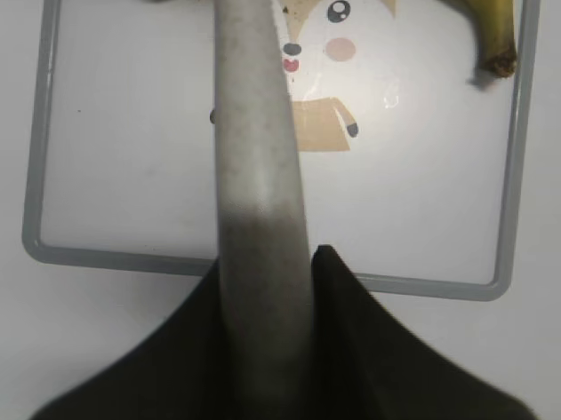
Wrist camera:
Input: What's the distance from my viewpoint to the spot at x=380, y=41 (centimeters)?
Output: 19.3 centimeters
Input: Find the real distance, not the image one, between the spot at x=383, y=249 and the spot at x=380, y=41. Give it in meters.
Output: 0.094 meters
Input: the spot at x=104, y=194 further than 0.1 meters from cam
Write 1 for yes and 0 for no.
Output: 1
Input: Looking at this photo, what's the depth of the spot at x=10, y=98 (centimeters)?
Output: 20.4 centimeters
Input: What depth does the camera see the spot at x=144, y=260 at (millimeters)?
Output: 204 millimeters
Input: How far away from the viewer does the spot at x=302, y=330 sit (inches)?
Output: 3.6 inches
